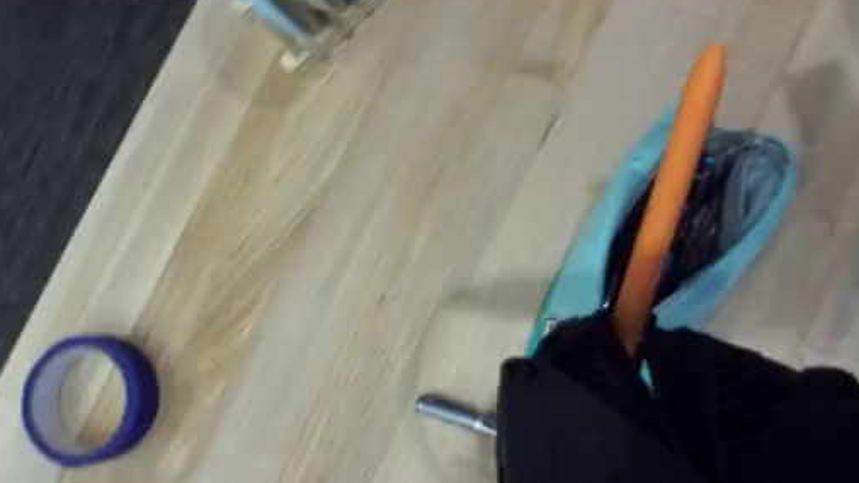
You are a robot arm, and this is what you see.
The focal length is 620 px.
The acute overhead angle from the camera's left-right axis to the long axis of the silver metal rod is 18°.
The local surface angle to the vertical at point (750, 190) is 26°.
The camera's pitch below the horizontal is 73°.
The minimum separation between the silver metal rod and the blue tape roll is 20.3 centimeters.
